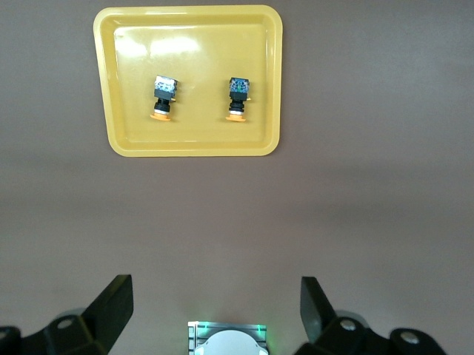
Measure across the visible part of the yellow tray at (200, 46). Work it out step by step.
Physical span ≈ 33.4 cm
Edges: (100, 81), (280, 80)
Span in the image = √((280 - 100)² + (81 - 80)²) = 180 px
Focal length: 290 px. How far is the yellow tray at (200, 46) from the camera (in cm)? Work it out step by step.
Distance = focal length · physical span / span in the image = 290 · 33.4 / 180 = 53.8 cm
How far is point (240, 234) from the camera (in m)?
0.643
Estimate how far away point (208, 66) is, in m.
0.547
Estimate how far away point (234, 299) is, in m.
0.693
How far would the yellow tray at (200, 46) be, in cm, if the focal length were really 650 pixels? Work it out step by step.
Distance = focal length · physical span / span in the image = 650 · 33.4 / 180 = 120.6 cm
